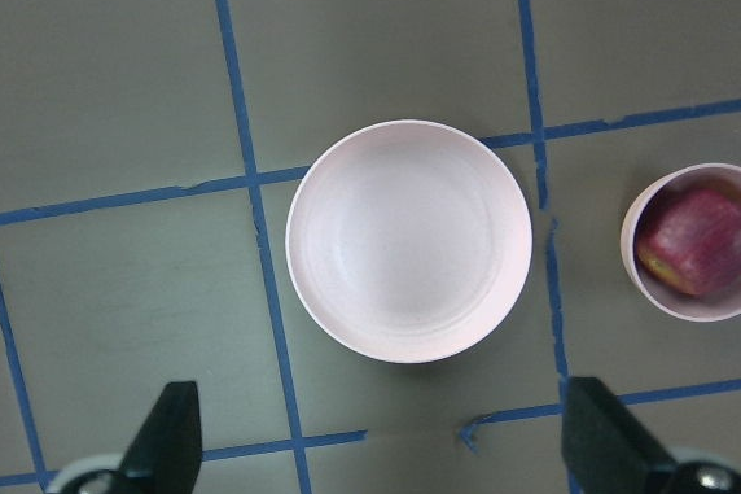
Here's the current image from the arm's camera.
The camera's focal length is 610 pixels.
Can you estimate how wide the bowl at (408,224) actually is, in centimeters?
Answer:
19.6 cm
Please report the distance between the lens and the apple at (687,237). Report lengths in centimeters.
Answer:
Somewhere near 44.2 cm.
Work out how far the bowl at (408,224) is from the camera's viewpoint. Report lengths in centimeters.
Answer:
Estimated at 50.5 cm.
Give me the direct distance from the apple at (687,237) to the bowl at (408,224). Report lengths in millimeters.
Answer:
It comes to 206 mm.
